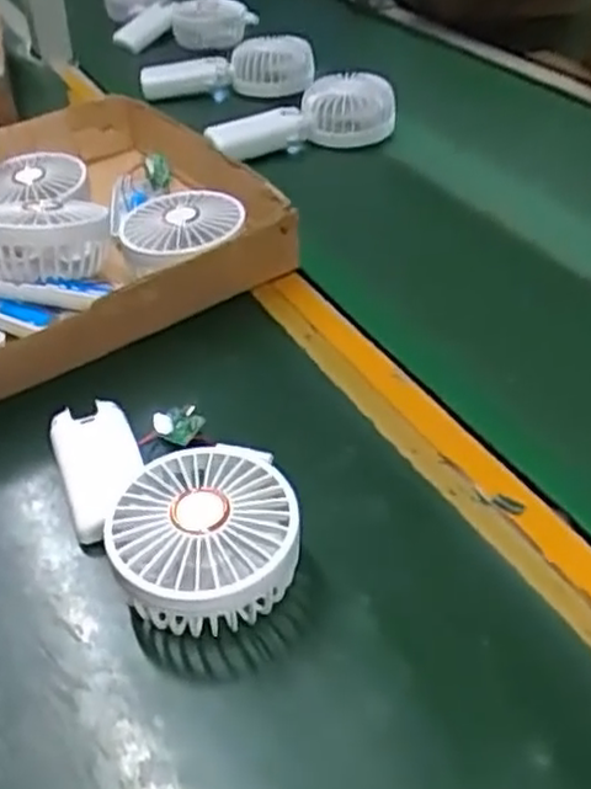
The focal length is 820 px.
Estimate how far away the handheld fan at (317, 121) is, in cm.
76.3
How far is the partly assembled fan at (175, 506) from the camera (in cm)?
41.0
